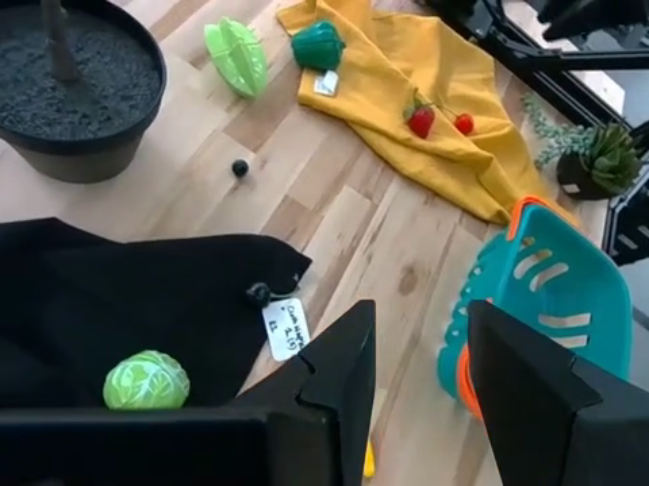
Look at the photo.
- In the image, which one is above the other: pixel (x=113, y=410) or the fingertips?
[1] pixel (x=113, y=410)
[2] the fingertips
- [2] the fingertips
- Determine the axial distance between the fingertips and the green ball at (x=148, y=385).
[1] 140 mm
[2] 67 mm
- [1] 140 mm
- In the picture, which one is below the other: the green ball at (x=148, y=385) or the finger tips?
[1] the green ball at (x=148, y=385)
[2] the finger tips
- [1] the green ball at (x=148, y=385)
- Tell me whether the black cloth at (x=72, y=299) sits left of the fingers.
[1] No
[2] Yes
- [2] Yes
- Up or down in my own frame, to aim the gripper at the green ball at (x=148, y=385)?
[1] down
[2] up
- [1] down
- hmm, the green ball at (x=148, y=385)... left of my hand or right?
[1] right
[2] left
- [2] left
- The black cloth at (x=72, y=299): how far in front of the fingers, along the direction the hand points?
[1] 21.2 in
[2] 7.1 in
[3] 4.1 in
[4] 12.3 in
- [2] 7.1 in
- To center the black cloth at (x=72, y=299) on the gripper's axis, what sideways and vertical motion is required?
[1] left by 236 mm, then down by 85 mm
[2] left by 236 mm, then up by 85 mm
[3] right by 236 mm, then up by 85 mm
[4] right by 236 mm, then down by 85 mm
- [1] left by 236 mm, then down by 85 mm
